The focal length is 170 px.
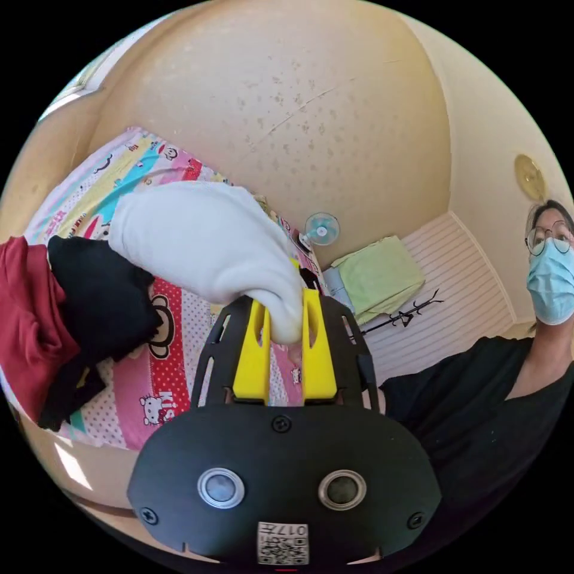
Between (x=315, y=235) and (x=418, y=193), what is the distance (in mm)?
1428

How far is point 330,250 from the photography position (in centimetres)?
207.8

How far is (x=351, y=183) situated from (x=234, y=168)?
1012 millimetres

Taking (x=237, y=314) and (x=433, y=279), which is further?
(x=433, y=279)

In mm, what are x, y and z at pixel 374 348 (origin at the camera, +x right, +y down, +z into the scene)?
(1157, 772, 2086)

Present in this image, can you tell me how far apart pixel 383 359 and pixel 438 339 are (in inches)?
31.83

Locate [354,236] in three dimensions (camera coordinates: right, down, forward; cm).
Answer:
(78.8, -68.9, 194.0)

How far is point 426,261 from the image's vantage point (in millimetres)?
1895

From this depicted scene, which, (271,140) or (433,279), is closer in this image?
(271,140)

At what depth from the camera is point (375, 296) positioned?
1881mm

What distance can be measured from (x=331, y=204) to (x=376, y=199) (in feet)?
1.76

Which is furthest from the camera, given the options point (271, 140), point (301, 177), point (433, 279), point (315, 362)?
point (433, 279)

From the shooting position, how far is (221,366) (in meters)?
0.07

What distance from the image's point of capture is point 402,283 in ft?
5.93

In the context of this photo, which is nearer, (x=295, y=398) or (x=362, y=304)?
(x=295, y=398)

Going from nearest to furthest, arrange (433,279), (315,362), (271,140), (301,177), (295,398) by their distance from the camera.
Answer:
(315,362) < (295,398) < (271,140) < (301,177) < (433,279)

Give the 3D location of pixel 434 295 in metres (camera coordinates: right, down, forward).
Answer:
(1.918, 0.046, 1.753)

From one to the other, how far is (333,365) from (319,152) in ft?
4.77

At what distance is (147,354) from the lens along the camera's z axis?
32.4 centimetres

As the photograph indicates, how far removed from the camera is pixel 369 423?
4.4cm

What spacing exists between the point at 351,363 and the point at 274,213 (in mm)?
1499

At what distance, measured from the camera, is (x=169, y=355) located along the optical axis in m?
0.37

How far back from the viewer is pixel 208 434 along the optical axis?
40 millimetres
